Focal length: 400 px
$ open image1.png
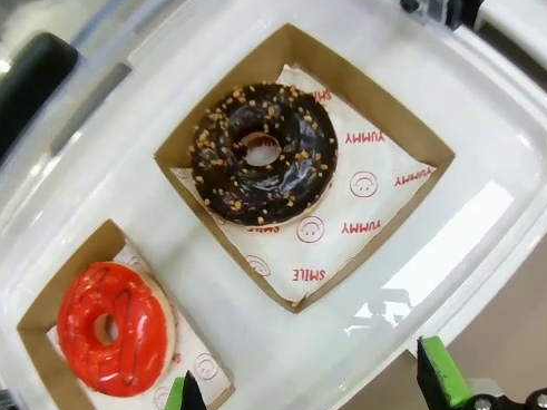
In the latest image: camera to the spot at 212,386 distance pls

About 232 mm from the camera.

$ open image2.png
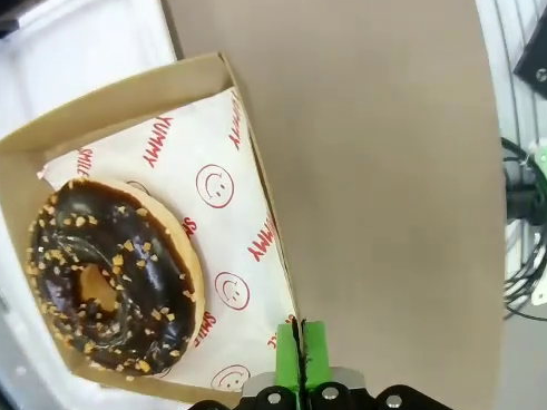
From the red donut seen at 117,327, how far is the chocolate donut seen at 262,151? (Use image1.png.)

Just about 152 mm.

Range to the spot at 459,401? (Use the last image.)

About 410 mm from the camera.

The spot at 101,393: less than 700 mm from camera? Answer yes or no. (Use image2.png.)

yes

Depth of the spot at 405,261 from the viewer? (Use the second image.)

The depth is 353 mm.

